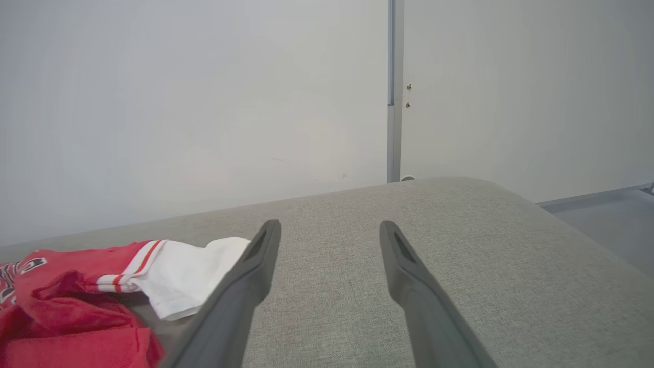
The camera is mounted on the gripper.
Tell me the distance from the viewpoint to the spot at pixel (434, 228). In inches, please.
10.8

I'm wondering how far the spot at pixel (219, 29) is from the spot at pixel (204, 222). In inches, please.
12.3

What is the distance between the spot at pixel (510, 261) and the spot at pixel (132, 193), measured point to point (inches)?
24.4

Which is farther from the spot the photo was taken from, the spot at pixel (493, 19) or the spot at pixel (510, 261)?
spot at pixel (493, 19)

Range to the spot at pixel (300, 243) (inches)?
10.8

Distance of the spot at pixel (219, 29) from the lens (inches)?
16.0

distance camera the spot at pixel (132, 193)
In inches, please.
19.5

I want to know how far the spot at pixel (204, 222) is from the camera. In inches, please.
13.6

